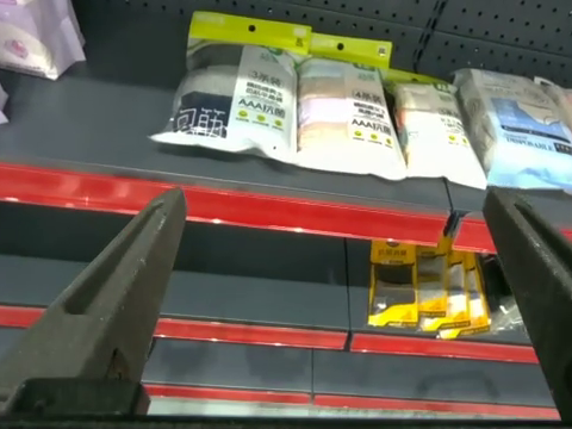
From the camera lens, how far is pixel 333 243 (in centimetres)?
86.6

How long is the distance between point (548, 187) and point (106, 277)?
1.644 feet

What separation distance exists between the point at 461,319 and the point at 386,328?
14.7cm

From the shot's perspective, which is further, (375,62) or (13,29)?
(375,62)

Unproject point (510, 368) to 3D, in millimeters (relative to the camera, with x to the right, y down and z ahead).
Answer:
(675, 465, 1143)

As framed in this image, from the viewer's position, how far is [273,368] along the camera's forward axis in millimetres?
1081

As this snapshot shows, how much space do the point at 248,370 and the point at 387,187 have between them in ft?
2.68

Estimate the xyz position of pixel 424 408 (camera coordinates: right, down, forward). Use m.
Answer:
(0.387, 0.540, 1.069)

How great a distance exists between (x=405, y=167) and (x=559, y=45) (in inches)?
14.70

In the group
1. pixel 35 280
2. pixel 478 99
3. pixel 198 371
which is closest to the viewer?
pixel 478 99

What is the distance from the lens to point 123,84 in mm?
474

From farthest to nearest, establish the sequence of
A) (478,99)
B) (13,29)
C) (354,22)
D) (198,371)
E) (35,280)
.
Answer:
(198,371), (35,280), (354,22), (478,99), (13,29)

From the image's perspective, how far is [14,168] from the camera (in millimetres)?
391

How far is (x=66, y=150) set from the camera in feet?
1.32

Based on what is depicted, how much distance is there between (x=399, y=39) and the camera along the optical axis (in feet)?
1.90

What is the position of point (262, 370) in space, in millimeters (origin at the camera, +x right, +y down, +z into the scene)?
(-63, 428, 1076)

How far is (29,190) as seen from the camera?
0.40 m

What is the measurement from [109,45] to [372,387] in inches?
40.31

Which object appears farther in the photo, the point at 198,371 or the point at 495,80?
the point at 198,371

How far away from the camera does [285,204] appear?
408 mm

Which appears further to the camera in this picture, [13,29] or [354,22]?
[354,22]

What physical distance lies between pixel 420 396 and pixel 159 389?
0.71 metres

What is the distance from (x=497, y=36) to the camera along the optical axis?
564 mm
